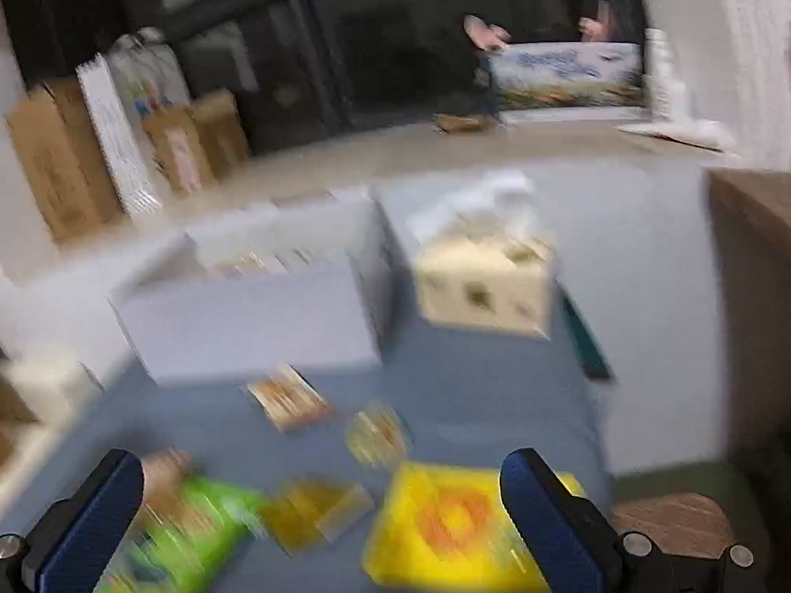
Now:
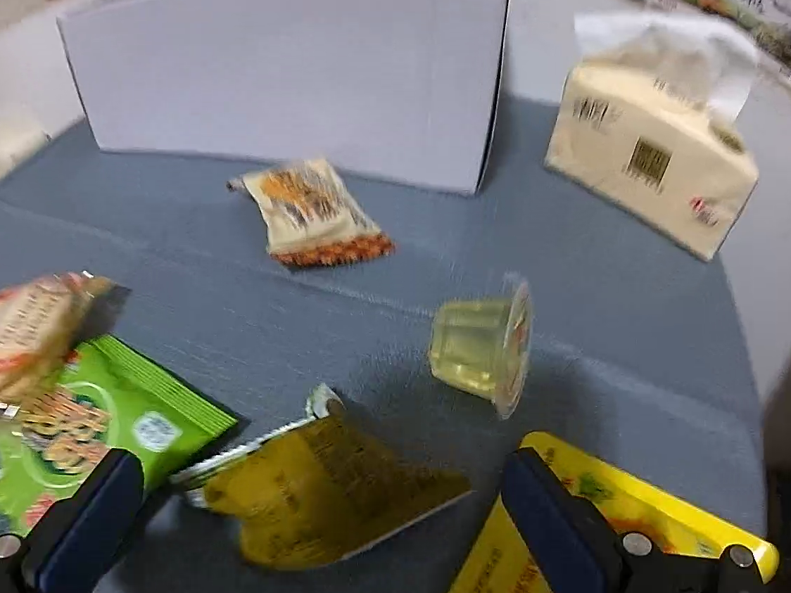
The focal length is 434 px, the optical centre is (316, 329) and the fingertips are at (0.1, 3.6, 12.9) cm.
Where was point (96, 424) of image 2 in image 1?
[204, 514]
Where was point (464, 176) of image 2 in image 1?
[367, 352]
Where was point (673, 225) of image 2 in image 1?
[510, 324]
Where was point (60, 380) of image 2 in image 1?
[179, 500]
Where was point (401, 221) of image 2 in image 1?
[339, 391]
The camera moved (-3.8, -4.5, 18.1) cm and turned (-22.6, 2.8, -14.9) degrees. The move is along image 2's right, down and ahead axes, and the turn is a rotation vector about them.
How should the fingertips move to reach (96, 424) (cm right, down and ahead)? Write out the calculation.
Match in image 1: (204, 514)
Lens distortion: too large to triangulate
Depth ≈ 13.8 cm
Right of the camera ≈ -7.9 cm
Down from the camera ≈ 3.4 cm
Offset = (right, down, depth) - fingertips = (-7.9, 3.4, 13.8) - (0.1, 3.6, 12.9) = (-8.0, -0.2, 0.9) cm
Between the fingers? no
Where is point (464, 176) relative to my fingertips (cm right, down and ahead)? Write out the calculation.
Match in image 1: (367, 352)
Lens distortion: too large to triangulate
Depth ≈ 22.0 cm
Right of the camera ≈ 8.2 cm
Down from the camera ≈ -8.5 cm
Offset = (right, down, depth) - fingertips = (8.2, -8.5, 22.0) - (0.1, 3.6, 12.9) = (8.1, -12.1, 9.1) cm
Between the fingers? no
